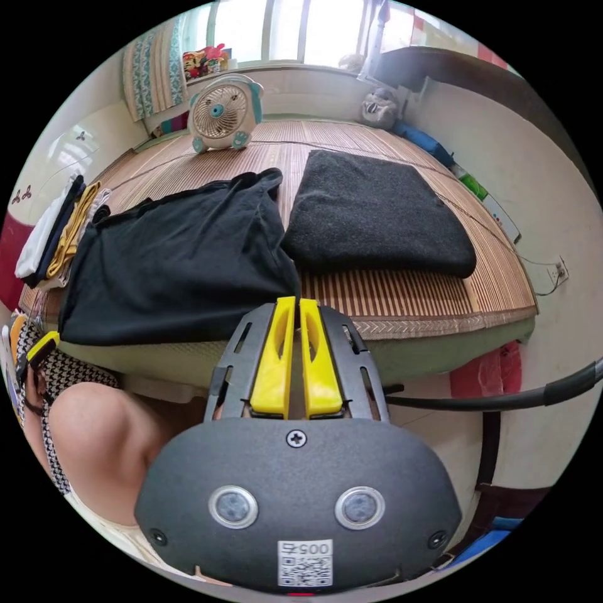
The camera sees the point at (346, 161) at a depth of 34.8 cm.
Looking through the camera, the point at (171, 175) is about 42.2 cm away.
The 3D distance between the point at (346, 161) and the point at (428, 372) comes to 51.5 cm.
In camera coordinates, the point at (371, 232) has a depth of 25.1 cm.
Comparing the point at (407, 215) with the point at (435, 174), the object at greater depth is the point at (435, 174).
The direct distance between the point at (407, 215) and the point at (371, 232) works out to 12.6 cm.
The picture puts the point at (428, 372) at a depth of 27.7 cm.
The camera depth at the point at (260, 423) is 4.8 cm.
